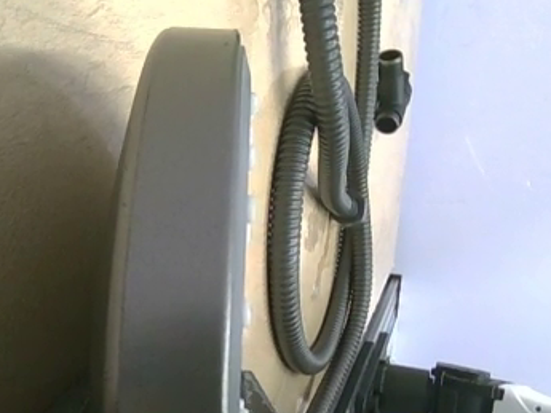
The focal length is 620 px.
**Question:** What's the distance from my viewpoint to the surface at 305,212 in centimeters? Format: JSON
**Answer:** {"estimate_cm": 34.1}

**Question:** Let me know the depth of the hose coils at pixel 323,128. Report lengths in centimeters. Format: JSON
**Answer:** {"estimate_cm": 27.7}

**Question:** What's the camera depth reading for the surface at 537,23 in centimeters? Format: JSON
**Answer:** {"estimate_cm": 89.3}

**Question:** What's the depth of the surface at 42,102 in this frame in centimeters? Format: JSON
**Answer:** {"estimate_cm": 11.7}

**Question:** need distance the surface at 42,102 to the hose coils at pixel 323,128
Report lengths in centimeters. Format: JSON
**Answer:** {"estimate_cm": 17.3}

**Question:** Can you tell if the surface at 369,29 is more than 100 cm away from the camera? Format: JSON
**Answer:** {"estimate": false}

